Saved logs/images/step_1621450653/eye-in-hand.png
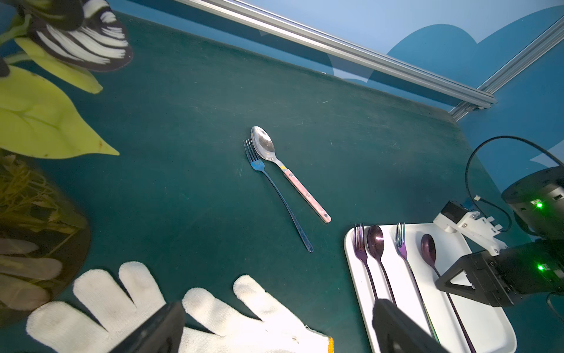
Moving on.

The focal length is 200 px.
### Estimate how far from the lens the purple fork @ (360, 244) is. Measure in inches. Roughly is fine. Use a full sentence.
The distance between the lens and the purple fork @ (360, 244) is 13 inches.

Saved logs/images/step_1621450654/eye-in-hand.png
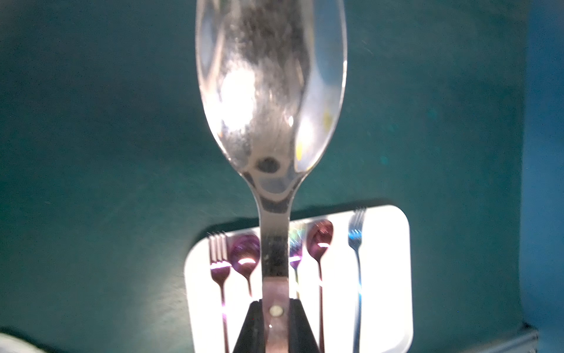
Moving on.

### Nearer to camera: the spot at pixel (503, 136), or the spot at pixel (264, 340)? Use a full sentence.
Out of the spot at pixel (503, 136) and the spot at pixel (264, 340), closest to the camera is the spot at pixel (264, 340).

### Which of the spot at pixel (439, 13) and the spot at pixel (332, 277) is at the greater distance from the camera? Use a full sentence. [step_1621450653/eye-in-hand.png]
Of the spot at pixel (439, 13) and the spot at pixel (332, 277), the more remote from the camera is the spot at pixel (439, 13).

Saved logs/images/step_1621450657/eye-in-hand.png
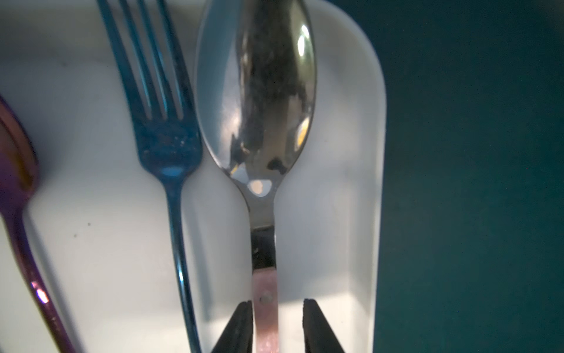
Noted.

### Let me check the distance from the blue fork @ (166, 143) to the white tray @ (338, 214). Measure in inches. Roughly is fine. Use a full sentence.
The segment joining the blue fork @ (166, 143) and the white tray @ (338, 214) has a length of 3 inches.

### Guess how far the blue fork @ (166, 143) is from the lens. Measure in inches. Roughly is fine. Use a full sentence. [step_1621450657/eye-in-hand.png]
Seen from the camera, the blue fork @ (166, 143) lies at a depth of 3 inches.

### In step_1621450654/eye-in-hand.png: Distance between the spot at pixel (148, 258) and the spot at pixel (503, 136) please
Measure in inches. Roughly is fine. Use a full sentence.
Measured point to point, the spot at pixel (148, 258) and the spot at pixel (503, 136) are 24 inches apart.

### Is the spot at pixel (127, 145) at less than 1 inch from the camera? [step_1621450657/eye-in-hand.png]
No

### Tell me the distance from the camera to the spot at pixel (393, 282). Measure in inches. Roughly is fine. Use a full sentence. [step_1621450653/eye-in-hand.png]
The depth at the spot at pixel (393, 282) is 13 inches.

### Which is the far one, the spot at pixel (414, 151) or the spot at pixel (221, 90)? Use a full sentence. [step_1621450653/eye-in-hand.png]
Seen from the camera, of the spot at pixel (414, 151) and the spot at pixel (221, 90) the further one is the spot at pixel (414, 151).

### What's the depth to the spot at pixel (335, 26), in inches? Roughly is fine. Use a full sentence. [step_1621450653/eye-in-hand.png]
The z-distance from the camera to the spot at pixel (335, 26) is 20 inches.

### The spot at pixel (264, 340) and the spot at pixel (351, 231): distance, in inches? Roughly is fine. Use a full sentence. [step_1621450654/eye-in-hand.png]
The real-world distance between the spot at pixel (264, 340) and the spot at pixel (351, 231) is approximately 9 inches.

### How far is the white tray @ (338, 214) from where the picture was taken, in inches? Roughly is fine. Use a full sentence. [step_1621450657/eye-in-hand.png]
In camera coordinates, the white tray @ (338, 214) has a depth of 4 inches.

